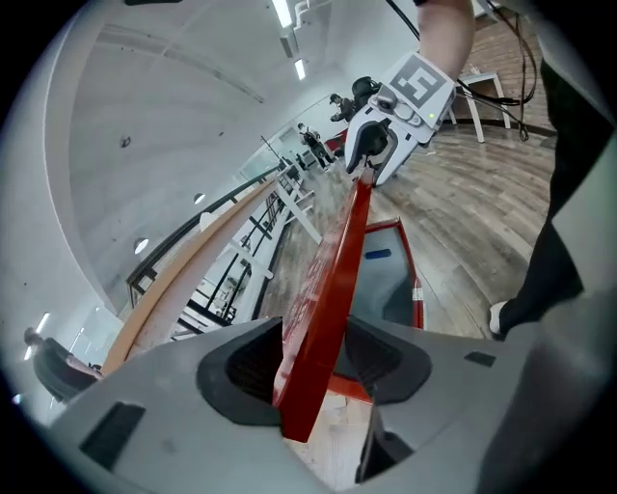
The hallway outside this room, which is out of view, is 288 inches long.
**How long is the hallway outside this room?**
288 inches

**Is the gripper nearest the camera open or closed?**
It is partly open, with its jaws gripping a red object.

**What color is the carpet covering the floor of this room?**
There's no carpet; the floor has wood-look planks.

**How far is the spot at 415,290 from where the picture was taken (cm)? Round it. Number only.**
35

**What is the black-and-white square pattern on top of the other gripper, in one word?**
Marker

**In this image, which is closer: the surface at 422,157 or the surface at 409,274?**
surface at 409,274

